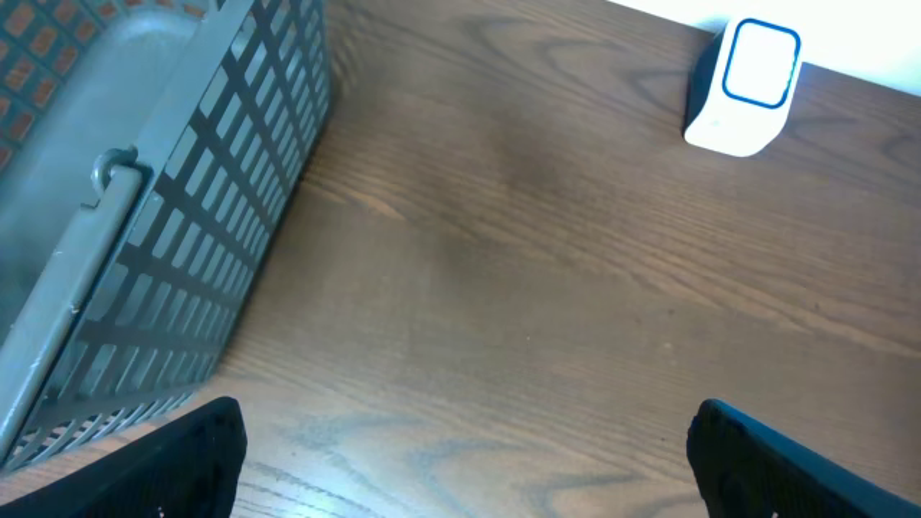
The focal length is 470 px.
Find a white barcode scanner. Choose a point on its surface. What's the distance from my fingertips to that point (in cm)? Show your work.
Where the fingertips would meet: pixel (458, 424), depth ~ 9.5 cm
White barcode scanner: pixel (746, 71), depth ~ 48.0 cm
Ahead = object depth - fingertip depth = 48.0 - 9.5 = 38.5 cm
Right of the fingertips ~ 29.4 cm
Down from the fingertips ~ -22.9 cm
Straight-line distance = sqrt(ahead**2 + right**2 + down**2) = sqrt(38.5**2 + 29.4**2 + (-22.9)**2) = 53.6 cm
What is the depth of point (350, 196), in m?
0.480
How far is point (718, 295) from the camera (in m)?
0.493
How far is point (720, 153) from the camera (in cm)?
54.0
